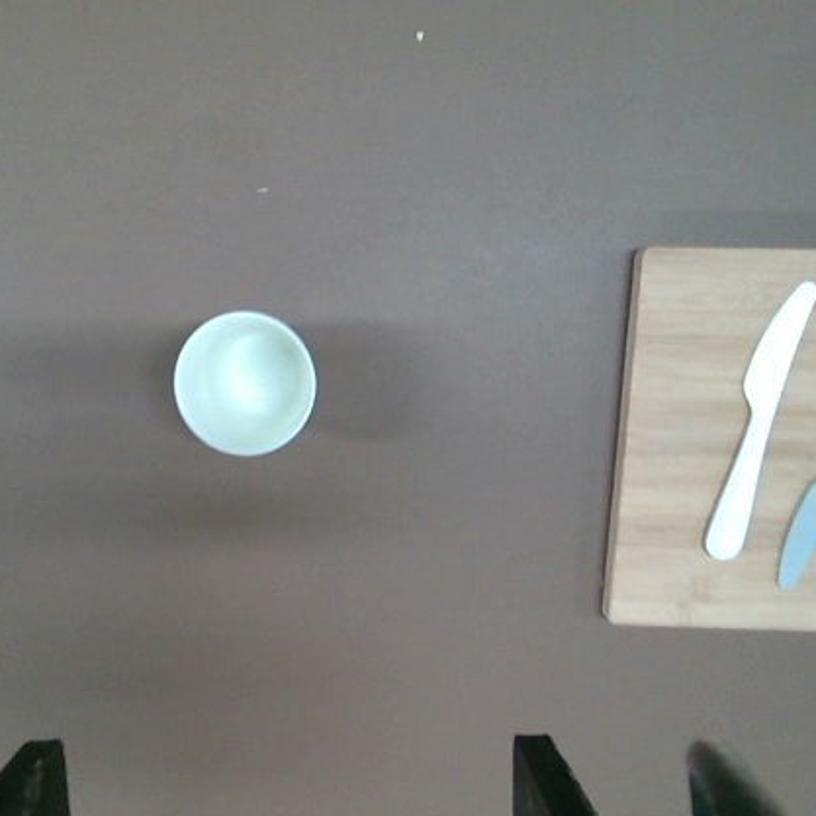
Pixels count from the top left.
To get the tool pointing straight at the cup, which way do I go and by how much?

4.1 cm to the left and 8.3 cm up.

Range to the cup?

Approximately 44.5 cm.

